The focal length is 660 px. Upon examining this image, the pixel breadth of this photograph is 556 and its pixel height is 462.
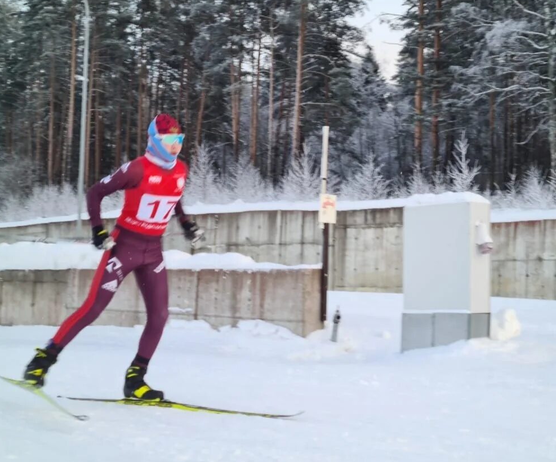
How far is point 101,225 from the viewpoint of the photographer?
5081 mm

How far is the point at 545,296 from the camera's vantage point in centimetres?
1705

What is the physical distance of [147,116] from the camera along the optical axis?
46.0m

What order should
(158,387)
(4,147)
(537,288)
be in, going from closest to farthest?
(158,387)
(537,288)
(4,147)

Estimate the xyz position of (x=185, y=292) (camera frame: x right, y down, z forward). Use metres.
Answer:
(-1.65, 1.10, 11.82)

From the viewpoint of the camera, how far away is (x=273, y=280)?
10.8 m

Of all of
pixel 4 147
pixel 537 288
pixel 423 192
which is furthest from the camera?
pixel 4 147

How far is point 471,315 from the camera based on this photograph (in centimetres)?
816

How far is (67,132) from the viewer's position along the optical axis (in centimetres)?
4209

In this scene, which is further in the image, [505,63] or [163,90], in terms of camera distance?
[163,90]

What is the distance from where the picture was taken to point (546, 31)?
2694cm

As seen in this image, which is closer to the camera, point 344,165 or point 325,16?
point 325,16

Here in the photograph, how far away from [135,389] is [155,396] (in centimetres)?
17

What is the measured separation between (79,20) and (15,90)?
13.9 meters

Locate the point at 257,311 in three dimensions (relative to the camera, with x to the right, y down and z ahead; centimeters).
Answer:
(-34, 134, 1092)

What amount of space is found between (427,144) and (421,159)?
18205 millimetres

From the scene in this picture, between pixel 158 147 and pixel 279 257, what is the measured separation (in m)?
16.0

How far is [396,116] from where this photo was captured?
51.6 meters

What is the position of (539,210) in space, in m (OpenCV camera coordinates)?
(7.46, -0.57, 18.58)

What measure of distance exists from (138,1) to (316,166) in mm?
15826

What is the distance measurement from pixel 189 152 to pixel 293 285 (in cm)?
3264

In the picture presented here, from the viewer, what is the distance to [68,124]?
129ft

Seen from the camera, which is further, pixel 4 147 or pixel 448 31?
pixel 4 147
